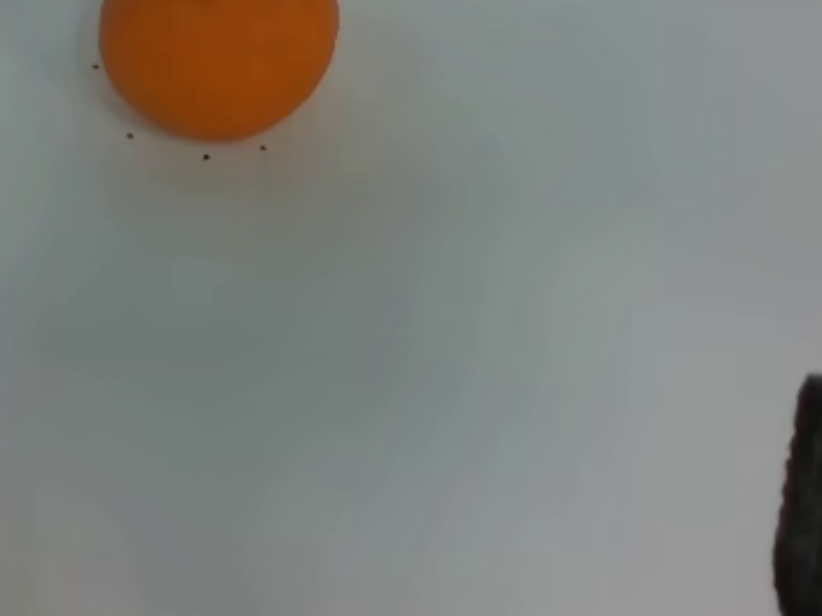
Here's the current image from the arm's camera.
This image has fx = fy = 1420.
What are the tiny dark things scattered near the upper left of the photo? They are small black dots or specks.
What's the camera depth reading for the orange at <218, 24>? The orange at <218, 24> is at a depth of 45.6 cm.
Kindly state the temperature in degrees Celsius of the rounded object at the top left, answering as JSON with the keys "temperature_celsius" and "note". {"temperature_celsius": null, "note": "The temperature cannot be determined from a photo."}
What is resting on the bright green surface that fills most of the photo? The surface is not bright green; it is a pale grey or whitish colour, and a rounded item rests on it.
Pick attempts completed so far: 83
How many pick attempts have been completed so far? 83 pick attempts
